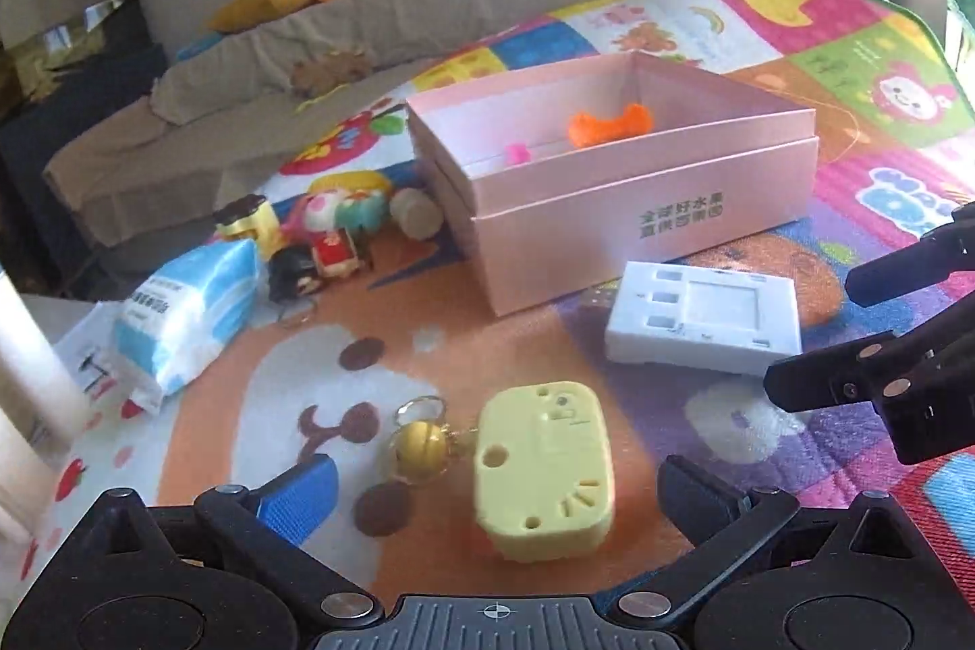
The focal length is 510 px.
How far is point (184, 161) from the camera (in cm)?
120.8
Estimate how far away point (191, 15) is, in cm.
166.4
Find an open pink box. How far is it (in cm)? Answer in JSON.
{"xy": [622, 208], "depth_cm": 21.7}
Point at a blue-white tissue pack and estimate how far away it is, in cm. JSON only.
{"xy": [187, 312], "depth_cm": 23.0}
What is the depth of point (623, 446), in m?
0.17
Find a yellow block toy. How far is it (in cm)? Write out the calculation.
Pixel: (544, 475)
Endpoints: (473, 480), (612, 464)
Span in pixels = sqrt((612 - 473)**2 + (480 - 464)**2) = 140 px
True span ~ 4.0 cm
Distance = focal length * true span / span in pixels = 510 * 4.0 / 140 = 14.6 cm
